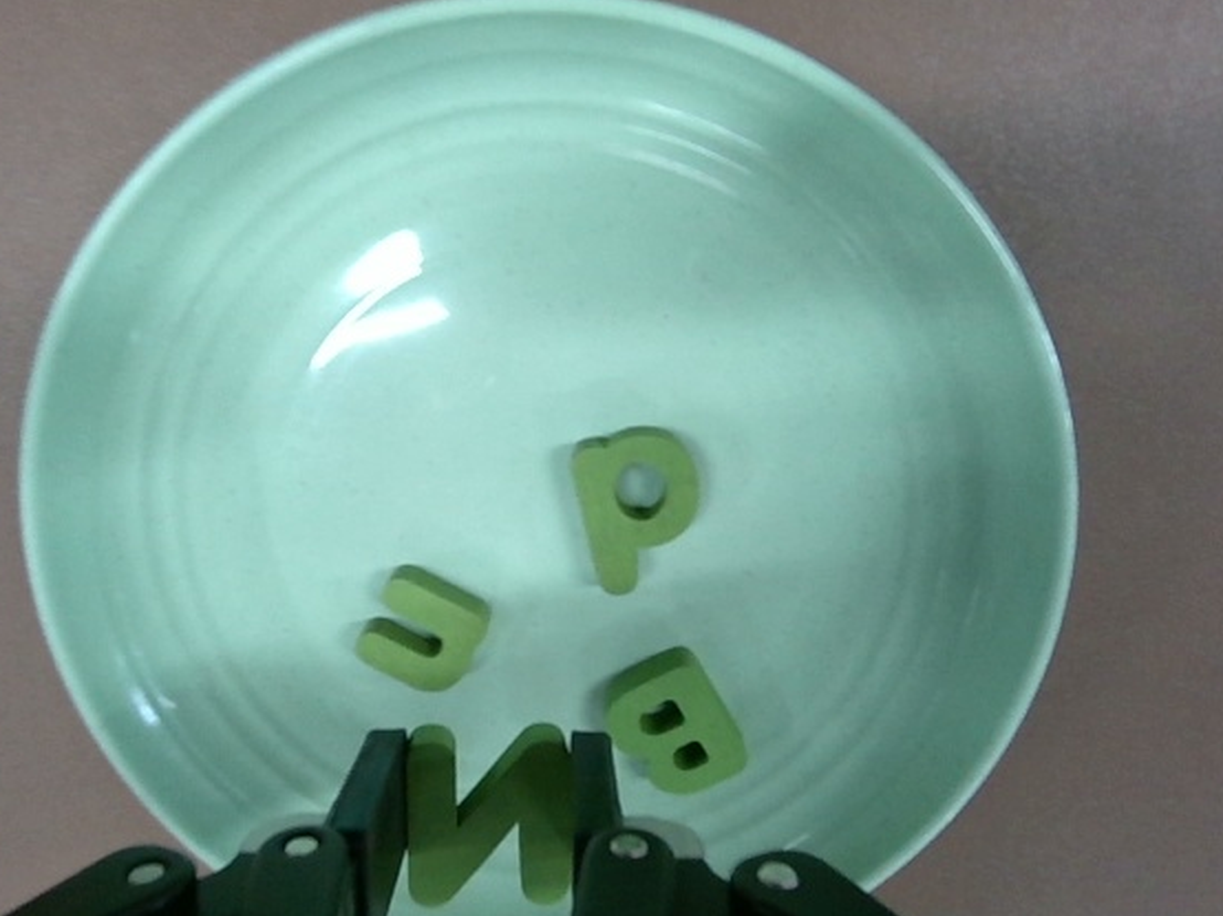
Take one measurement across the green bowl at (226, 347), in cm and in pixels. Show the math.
True size ≈ 19.0 cm
Edges: (24, 414), (1074, 453)
Size in pixels = √((1074 − 24)² + (453 − 414)²) = 1051 px
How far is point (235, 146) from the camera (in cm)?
14.9
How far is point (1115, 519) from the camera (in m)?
0.184
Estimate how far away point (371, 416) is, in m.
0.180
